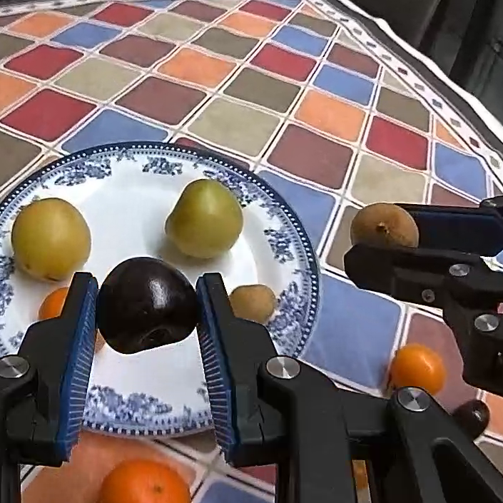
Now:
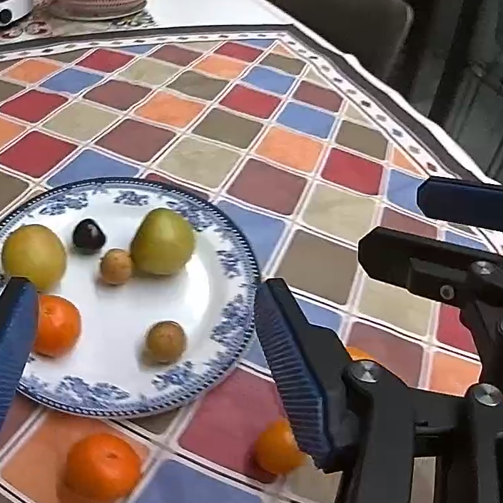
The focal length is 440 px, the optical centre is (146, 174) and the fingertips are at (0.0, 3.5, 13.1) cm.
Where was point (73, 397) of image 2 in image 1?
[104, 412]
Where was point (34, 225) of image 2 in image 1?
[50, 198]
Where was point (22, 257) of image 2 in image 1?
[36, 237]
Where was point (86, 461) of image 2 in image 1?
[125, 492]
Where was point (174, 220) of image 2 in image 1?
[218, 193]
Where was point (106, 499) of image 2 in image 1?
out of view
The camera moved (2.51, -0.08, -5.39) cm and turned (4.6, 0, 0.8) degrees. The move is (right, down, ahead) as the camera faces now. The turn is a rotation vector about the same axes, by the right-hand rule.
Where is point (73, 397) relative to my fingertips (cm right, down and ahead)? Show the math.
Same point in image 1: (104, 412)
Lens distortion: large, but it mostly cancels out here
With the camera's turn undone = (104, 412) rotated by (-4.6, 0, -0.8) degrees = (106, 460)
Parallax in y = 460 − 397 = 63 px
Pixels from centre = 460 − 174 = 286 px
Depth = (focal length × move down − pixels from centre × move ahead) / parallax = (440 × (-0.08) − 286 × (-5.39)) / 63 = (-35.2 − (-1541.54)) / 63 = 1506.34 / 63 = 23.9 cm
Right of the camera ≈ -4.4 cm
Down from the camera ≈ 13.5 cm
From the fingertips = (right, down, depth) − fingertips = (-4.4, 13.5, 23.9) − (0.0, 3.5, 13.1) = (-4.4, 10.0, 10.8) cm
Is that point where the fingertips would close? no
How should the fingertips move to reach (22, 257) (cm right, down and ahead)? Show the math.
Same point in image 1: (36, 237)
Lens distortion: too large to triangulate
Depth by eye ≈ 29.0 cm
Right of the camera ≈ -8.5 cm
Down from the camera ≈ 5.7 cm
From the fingertips = (right, down, depth) − fingertips = (-8.5, 5.7, 29.0) − (0.0, 3.5, 13.1) = (-8.5, 2.2, 15.9) cm
Is that point where the fingertips would close? no
